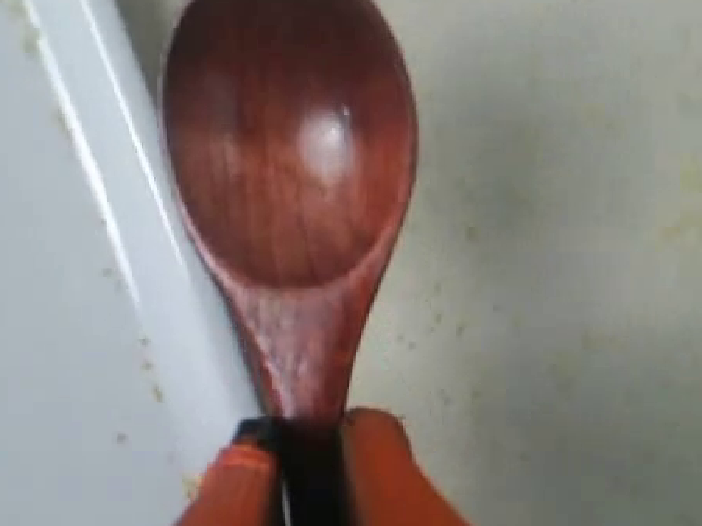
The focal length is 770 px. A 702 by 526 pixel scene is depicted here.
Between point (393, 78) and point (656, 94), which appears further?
point (656, 94)

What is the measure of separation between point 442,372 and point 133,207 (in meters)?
0.076

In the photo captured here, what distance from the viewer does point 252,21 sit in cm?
10.5

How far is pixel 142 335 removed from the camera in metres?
0.159

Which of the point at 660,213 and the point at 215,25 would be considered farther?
the point at 660,213

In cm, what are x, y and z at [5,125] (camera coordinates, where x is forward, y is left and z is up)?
(15.5, 7.1, 2.8)

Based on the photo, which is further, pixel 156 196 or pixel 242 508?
pixel 156 196

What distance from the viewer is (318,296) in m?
0.107

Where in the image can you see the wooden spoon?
(293, 115)

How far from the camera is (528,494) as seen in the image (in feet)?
0.574

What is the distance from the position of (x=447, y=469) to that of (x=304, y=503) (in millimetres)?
70

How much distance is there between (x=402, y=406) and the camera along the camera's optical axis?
0.170 m

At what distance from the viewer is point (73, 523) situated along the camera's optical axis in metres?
0.158

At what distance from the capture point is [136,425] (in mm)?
159

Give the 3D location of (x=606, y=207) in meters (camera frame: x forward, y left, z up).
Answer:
(0.177, -0.057, 0.012)

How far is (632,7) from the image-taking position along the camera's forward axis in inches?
6.96

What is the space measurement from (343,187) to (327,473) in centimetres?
4.1

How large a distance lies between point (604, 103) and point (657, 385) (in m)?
0.065
